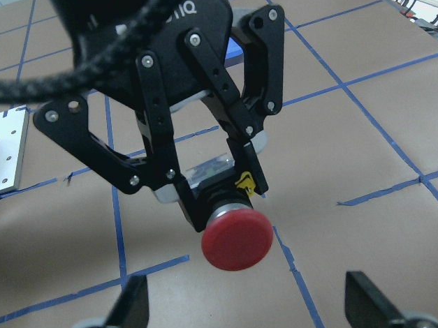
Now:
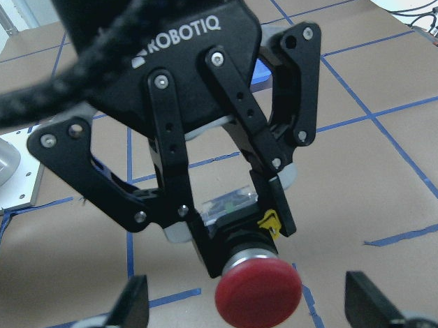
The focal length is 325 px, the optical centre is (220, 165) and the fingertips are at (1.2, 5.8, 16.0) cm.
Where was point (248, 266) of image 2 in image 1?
[228, 217]
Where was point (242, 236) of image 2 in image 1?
[221, 194]
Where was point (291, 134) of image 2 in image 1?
[261, 104]
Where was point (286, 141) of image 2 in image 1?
[257, 111]
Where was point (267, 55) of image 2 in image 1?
[239, 34]
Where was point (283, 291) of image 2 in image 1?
[257, 234]
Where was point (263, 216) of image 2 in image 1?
[240, 178]
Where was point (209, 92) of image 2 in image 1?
[189, 69]
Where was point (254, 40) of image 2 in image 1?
[226, 21]
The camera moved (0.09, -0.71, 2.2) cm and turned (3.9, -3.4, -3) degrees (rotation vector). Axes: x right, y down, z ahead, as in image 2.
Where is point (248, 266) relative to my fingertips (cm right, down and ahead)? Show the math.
Same point in image 1: (228, 217)
Lens distortion: small
Corrected for the turn = (228, 217) rotated by (-3.9, 3.4, 3) degrees = (244, 241)
Disparity in y = 241 - 266 = -25 px
Pixels from centre = 241 - 165 = 76 px
Depth = (focal length * move down - pixels from centre * move ahead) / disparity = (325 * (-0.71) - 76 * 2.2) / (-25) = (-230.75 - 167.2) / (-25) = -397.95 / (-25) = 15.9 cm
Right of the camera = (x - centre x) * depth / focal length = (248 - 220) * 15.9 / 325 = 1.4 cm
Down from the camera = (y - centre y) * depth / focal length = (266 - 165) * 15.9 / 325 = 4.9 cm
From the fingertips = (right, down, depth) - fingertips = (1.4, 4.9, 15.9) - (1.2, 5.8, 16.0) = (0.2, -0.9, -0.1) cm
Is that point where the fingertips would close? yes
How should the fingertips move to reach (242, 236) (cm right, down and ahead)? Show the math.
Same point in image 1: (221, 194)
Lens distortion: small
Corrected for the turn = (221, 194) rotated by (-3.9, 3.4, 3) degrees = (238, 217)
Disparity in y = 217 - 236 = -19 px
Pixels from centre = 217 - 165 = 52 px
Depth = (focal length * move down - pixels from centre * move ahead) / disparity = (325 * (-0.71) - 52 * 2.2) / (-19) = (-230.75 - 114.4) / (-19) = -345.15 / (-19) = 18.2 cm
Right of the camera = (x - centre x) * depth / focal length = (242 - 220) * 18.2 / 325 = 1.2 cm
Down from the camera = (y - centre y) * depth / focal length = (236 - 165) * 18.2 / 325 = 4.0 cm
From the fingertips = (right, down, depth) - fingertips = (1.2, 4.0, 18.2) - (1.2, 5.8, 16.0) = (0.0, -1.8, 2.2) cm
Is that point where the fingertips would close? no
